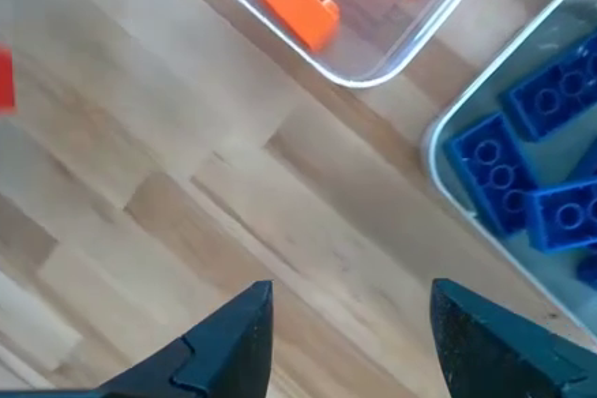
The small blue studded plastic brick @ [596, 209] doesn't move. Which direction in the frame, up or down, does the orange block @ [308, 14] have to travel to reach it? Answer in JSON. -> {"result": "down"}
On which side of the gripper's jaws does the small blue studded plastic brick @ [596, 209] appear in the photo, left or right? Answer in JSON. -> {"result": "right"}
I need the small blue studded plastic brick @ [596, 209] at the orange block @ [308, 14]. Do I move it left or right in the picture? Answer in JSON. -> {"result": "left"}
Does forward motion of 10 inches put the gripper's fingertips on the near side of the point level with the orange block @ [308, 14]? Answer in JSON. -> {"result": false}
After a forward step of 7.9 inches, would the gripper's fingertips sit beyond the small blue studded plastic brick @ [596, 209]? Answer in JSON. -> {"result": true}
